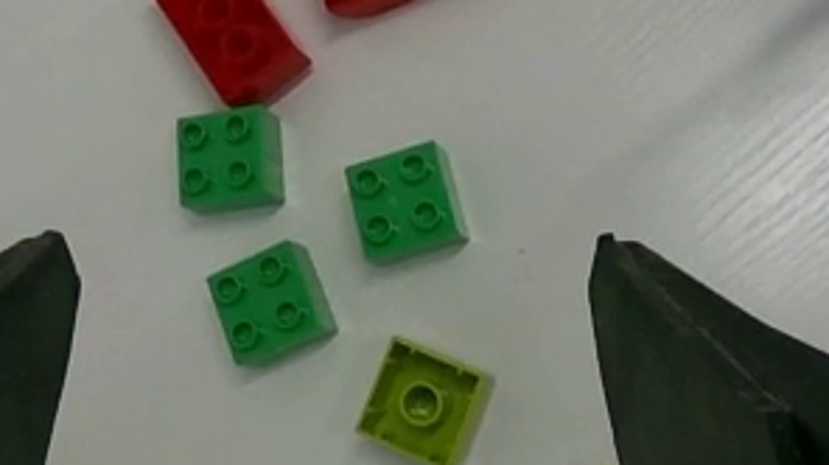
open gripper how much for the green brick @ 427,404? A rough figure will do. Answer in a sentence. The physical width of the green brick @ 427,404 comes out to 0.03 metres.
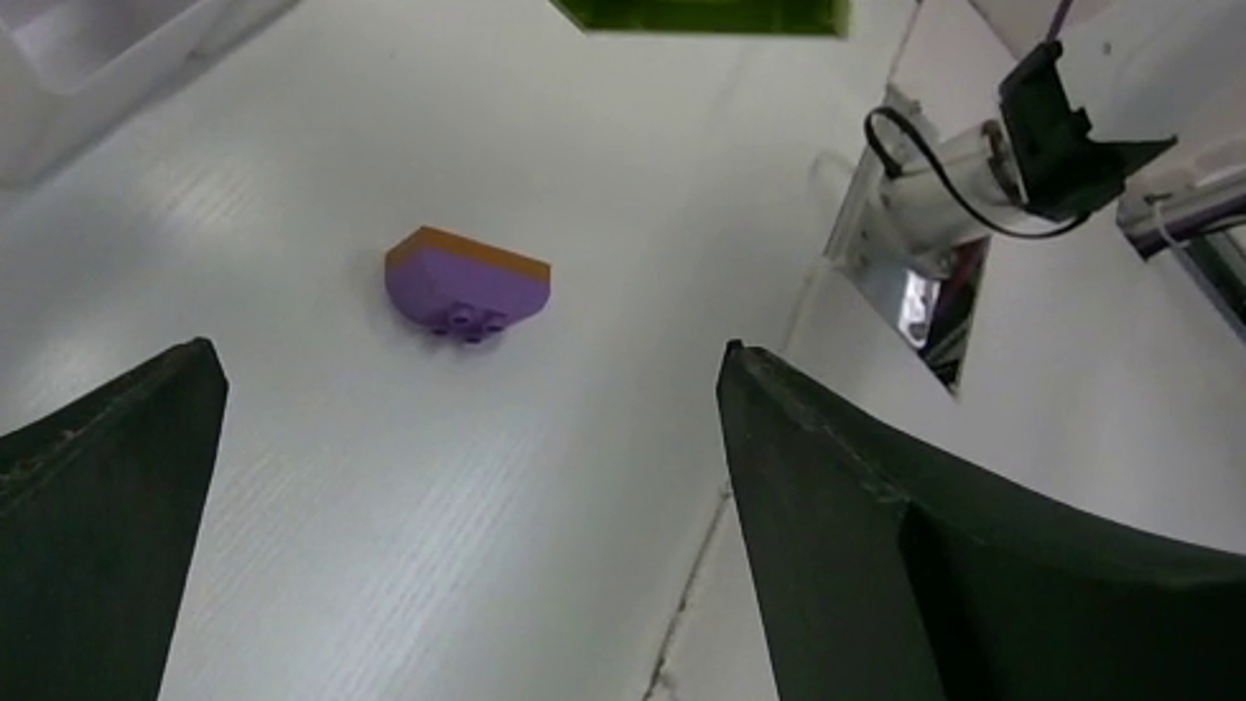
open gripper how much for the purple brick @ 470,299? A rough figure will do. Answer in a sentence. The physical width of the purple brick @ 470,299 comes out to 0.03 metres.
